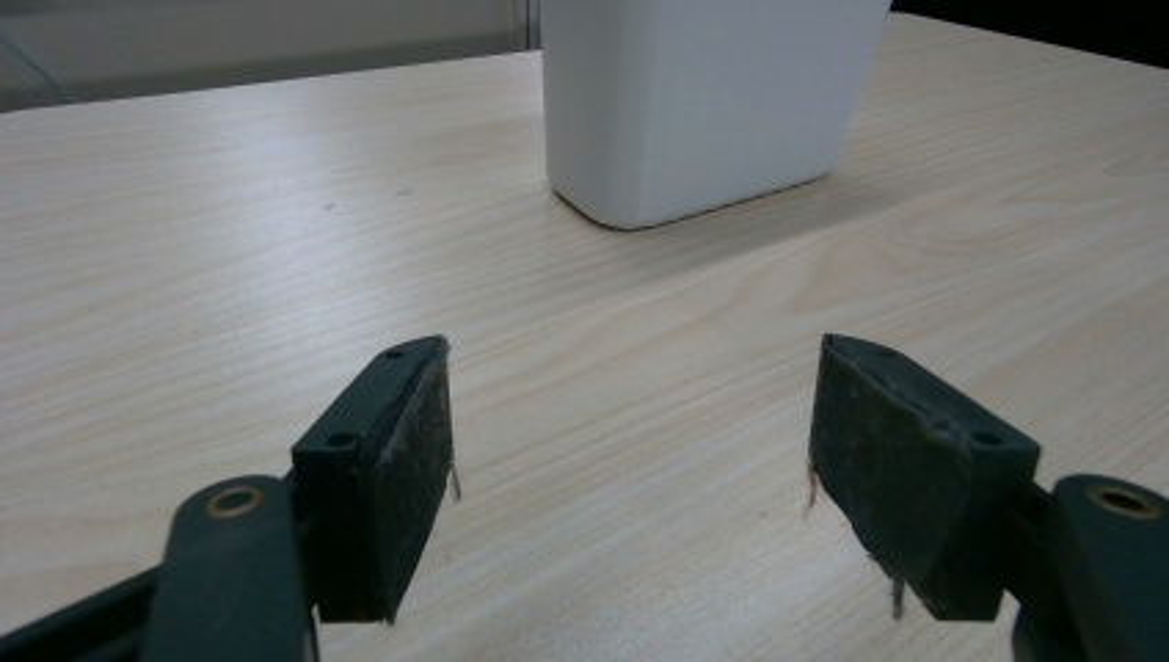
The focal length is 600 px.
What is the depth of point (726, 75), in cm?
22.4
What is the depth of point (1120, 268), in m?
0.245
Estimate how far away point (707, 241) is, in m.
0.250
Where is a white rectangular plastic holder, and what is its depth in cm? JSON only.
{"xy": [704, 89], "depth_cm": 22.3}
